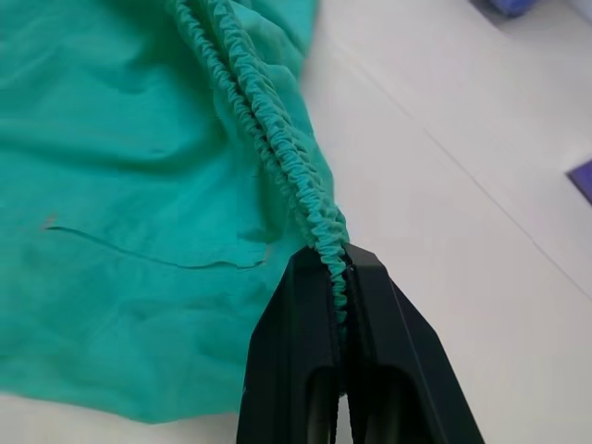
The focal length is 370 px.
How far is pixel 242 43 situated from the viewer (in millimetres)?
91

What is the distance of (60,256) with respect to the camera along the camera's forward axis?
0.585 ft

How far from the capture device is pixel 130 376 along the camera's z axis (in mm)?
170

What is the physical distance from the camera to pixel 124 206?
0.187 m

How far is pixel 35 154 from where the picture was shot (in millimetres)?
184

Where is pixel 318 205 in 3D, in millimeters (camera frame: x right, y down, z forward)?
(6, -4, 81)

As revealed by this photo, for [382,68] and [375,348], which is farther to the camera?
[382,68]

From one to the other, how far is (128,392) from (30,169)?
120 mm

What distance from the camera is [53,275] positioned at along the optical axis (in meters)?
0.175

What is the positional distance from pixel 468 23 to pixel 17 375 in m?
0.468

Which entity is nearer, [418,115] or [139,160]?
[139,160]

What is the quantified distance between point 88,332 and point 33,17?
0.178 meters

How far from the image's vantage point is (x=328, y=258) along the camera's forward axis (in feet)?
0.253

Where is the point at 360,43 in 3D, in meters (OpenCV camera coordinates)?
(0.057, -0.152, 0.309)

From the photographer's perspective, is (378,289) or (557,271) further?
(557,271)

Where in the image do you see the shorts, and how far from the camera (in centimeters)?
[129, 184], 18.8 centimeters

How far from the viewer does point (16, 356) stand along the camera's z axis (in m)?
0.164

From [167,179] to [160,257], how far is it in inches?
1.59
